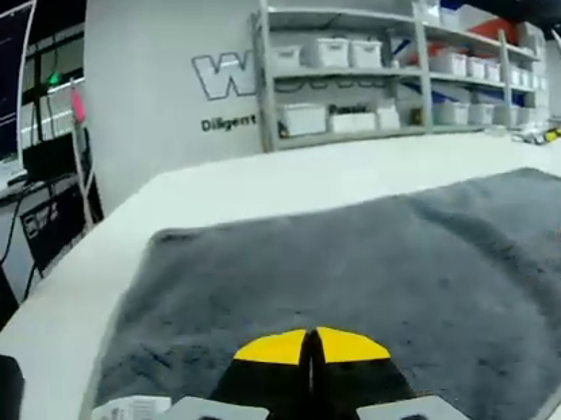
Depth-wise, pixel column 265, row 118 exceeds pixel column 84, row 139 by 0.61 m.
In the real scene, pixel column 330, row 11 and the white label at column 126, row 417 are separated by 2.62 m, point to point.
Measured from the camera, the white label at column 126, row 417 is 0.11 m away.
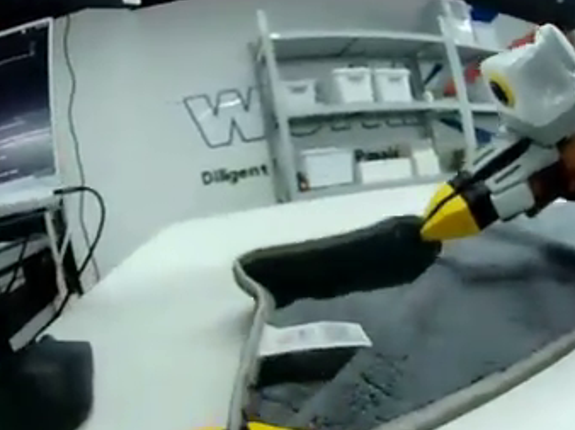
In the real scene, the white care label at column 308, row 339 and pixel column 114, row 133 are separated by 2.84 m, point to point.
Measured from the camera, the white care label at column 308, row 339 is 0.16 m away.
